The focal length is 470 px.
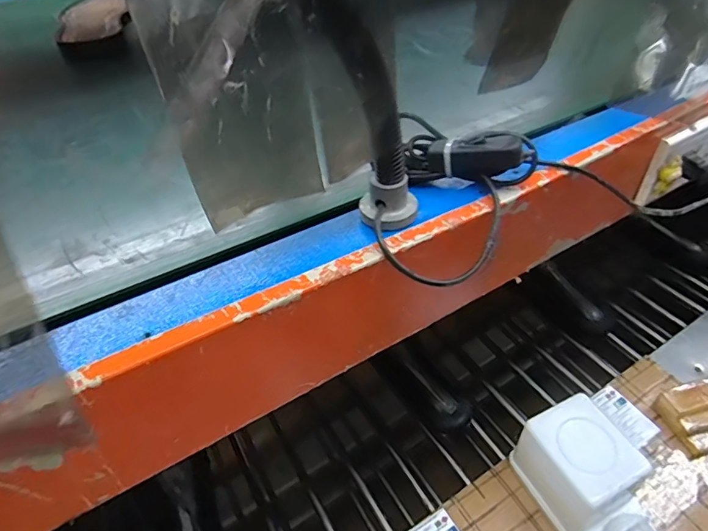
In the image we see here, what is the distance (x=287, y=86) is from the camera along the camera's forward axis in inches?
7.56

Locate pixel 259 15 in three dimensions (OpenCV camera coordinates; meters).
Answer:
(-0.035, -0.092, 0.168)

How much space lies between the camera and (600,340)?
2.733 feet

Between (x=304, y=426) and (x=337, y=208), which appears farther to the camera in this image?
(x=304, y=426)

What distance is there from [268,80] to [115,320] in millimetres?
150

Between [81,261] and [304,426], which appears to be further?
[304,426]

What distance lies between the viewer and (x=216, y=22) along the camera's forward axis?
0.16 m

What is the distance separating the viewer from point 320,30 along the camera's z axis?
0.18 m

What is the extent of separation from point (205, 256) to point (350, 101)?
0.13 metres

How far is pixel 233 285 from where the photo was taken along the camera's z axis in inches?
10.48

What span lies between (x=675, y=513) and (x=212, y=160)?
70.2 cm

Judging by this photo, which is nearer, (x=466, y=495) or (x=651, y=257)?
(x=466, y=495)

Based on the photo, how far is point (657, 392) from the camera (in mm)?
709

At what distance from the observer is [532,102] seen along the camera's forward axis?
409 mm

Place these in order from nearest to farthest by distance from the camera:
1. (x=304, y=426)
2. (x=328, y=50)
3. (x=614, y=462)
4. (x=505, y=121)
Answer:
1. (x=328, y=50)
2. (x=505, y=121)
3. (x=614, y=462)
4. (x=304, y=426)

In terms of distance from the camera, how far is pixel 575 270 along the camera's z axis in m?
0.92

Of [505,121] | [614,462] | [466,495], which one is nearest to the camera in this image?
[505,121]

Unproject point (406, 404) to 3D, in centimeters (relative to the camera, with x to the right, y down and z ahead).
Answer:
(8.5, 22.1, 77.9)

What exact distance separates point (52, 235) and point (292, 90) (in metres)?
0.20

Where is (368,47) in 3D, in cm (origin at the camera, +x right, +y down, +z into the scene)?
(0.6, -10.0, 20.9)

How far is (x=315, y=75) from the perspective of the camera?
195 millimetres

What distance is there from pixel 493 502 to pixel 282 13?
63.1cm

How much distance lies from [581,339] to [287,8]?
83.6 cm
